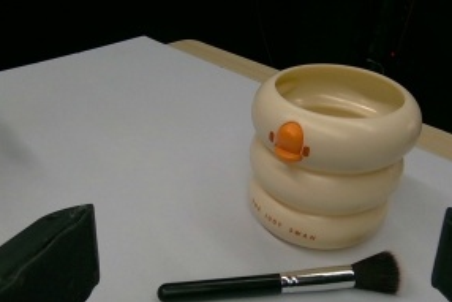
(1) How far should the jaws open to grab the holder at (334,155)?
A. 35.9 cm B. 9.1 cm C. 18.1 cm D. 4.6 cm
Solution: B
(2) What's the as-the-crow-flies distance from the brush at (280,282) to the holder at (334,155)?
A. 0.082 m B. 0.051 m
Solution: A
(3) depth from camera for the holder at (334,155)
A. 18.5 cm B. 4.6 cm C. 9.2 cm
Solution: A
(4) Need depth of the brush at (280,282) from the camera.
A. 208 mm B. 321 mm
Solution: A
